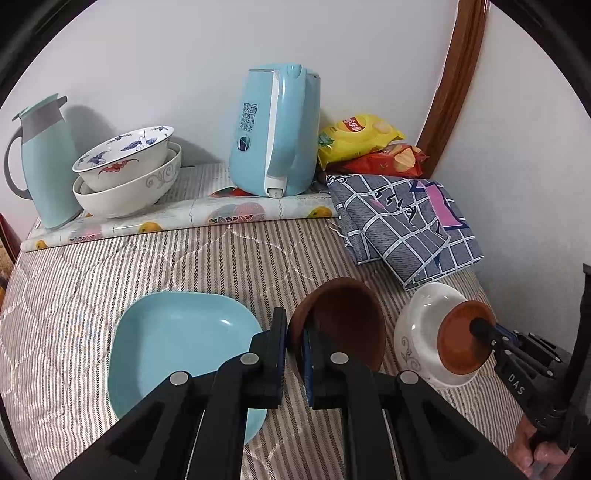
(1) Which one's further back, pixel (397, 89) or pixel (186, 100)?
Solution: pixel (397, 89)
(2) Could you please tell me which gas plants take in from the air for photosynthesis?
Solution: Plants take in carbon dioxide for photosynthesis.
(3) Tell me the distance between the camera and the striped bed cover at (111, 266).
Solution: 0.232 metres
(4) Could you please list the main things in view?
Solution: There are a blue plate, a blue pitcher, a tall blue appliance, several bowls, two packets, a folded cloth, a striped cover, black grippers and part of a hand.
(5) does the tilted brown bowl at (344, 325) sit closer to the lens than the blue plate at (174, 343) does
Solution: yes
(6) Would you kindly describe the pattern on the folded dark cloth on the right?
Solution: It has a grid of pale lines on a dark grey-blue background, with a pink patch.
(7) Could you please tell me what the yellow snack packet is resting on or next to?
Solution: The yellow packet is next to a red packet, just behind the folded cloth.
